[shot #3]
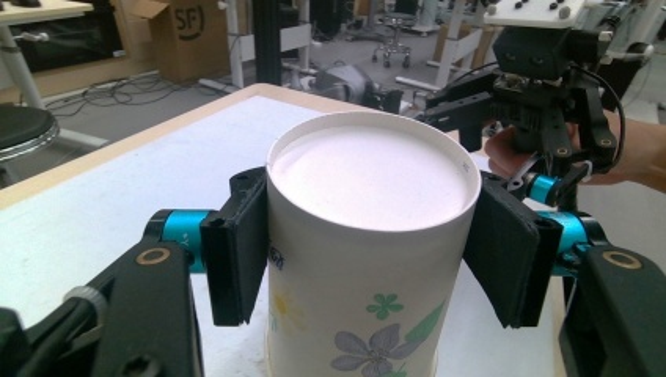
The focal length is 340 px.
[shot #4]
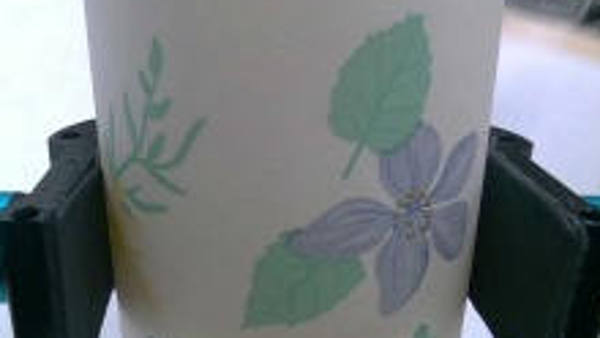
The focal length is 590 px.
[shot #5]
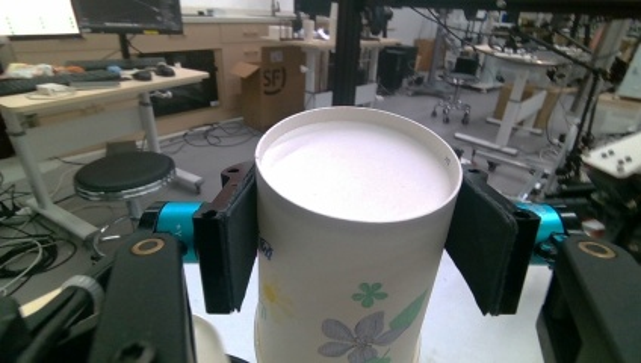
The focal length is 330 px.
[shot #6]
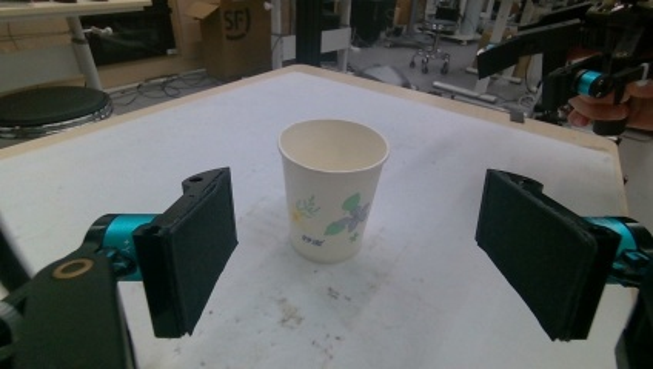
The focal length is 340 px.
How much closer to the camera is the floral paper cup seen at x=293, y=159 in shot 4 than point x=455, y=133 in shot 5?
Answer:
2702 millimetres
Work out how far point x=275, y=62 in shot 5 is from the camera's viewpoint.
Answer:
2470 millimetres
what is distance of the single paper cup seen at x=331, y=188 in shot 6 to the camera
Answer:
194 millimetres
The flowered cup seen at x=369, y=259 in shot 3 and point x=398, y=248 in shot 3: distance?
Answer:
7 millimetres
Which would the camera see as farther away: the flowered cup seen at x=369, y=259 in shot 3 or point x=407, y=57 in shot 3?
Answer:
point x=407, y=57 in shot 3
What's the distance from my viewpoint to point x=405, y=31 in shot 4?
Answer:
65 millimetres
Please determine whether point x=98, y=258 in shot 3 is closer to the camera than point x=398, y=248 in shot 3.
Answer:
nope
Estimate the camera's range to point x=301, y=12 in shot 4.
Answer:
61 millimetres
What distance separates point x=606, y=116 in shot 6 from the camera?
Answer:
297 millimetres
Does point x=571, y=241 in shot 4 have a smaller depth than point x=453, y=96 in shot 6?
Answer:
yep
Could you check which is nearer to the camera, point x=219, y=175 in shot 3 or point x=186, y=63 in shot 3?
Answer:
point x=219, y=175 in shot 3
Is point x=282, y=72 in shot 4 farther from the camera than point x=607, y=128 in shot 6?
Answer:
nope
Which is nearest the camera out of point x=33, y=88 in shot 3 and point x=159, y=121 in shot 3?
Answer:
point x=33, y=88 in shot 3
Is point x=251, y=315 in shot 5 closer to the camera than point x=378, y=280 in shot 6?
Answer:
nope
